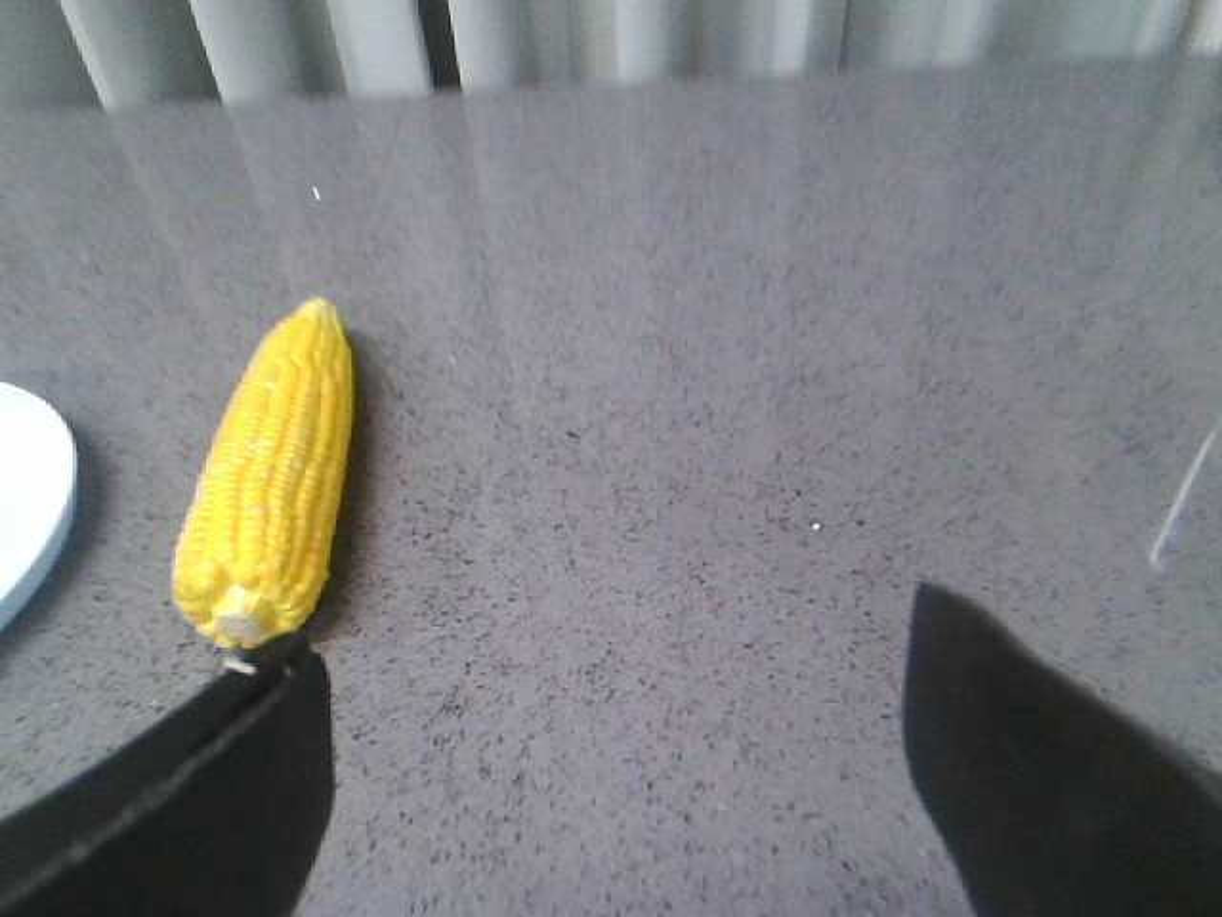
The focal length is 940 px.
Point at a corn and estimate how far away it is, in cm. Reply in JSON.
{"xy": [252, 553], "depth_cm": 31.2}
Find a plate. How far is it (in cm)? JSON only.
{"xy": [35, 438], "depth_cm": 40.3}
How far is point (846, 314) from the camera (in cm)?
46.3
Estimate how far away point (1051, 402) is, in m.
0.41
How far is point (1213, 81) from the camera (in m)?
0.62
